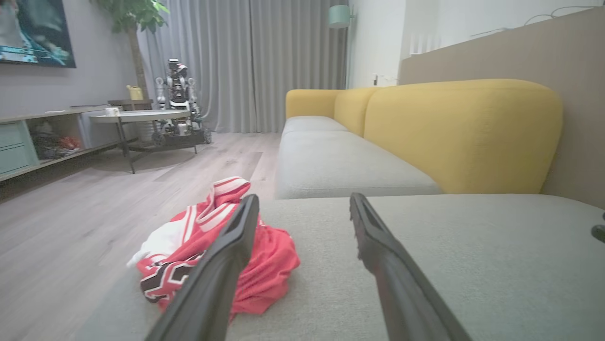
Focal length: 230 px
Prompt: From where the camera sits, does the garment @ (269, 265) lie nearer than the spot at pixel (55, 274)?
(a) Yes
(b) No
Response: a

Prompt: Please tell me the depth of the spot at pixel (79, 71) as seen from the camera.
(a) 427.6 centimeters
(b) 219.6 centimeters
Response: b

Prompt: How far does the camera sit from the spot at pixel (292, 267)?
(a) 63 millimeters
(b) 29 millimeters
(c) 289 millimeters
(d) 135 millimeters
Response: c

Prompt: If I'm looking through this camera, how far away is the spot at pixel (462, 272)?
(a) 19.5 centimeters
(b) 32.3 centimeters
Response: b

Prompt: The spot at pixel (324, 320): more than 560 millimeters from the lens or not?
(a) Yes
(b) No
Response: b

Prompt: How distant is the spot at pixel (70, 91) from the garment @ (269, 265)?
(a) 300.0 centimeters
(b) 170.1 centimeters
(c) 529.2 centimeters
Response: a

